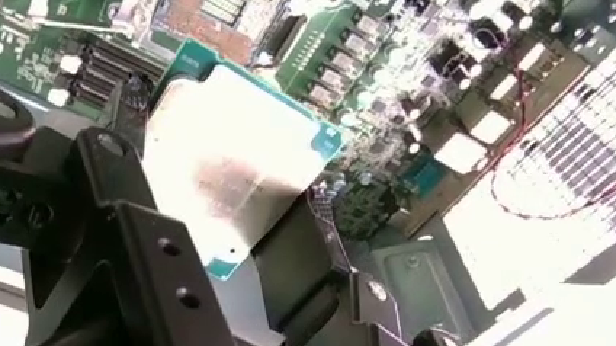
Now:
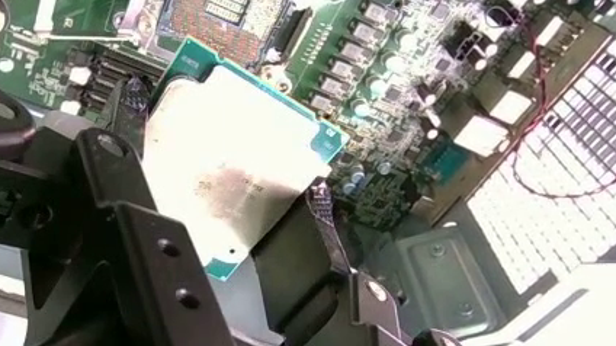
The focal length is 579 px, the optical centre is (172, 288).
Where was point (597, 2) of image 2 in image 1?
[578, 32]
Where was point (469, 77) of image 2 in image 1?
[453, 95]
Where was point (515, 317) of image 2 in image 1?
[483, 331]
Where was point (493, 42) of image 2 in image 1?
[477, 63]
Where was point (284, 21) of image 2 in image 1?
[278, 25]
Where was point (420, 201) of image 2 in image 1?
[398, 213]
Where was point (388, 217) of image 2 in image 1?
[366, 227]
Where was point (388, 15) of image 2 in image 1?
[379, 28]
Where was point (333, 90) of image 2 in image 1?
[321, 98]
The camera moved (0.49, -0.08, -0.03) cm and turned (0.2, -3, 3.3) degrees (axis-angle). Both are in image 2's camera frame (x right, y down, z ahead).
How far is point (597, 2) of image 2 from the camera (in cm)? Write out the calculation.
Match in image 1: (578, 32)
Lens distortion: too large to triangulate
Estimated depth: about 26.6 cm
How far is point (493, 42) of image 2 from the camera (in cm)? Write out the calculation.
Match in image 1: (477, 63)
Lens distortion: small
Corrected for the turn = (477, 63) rotated by (-0.2, 3, -3.3) degrees = (502, 40)
Parallax in x = 502 - 493 = 9 px, too small to triangulate
Estimated depth: about 29.2 cm
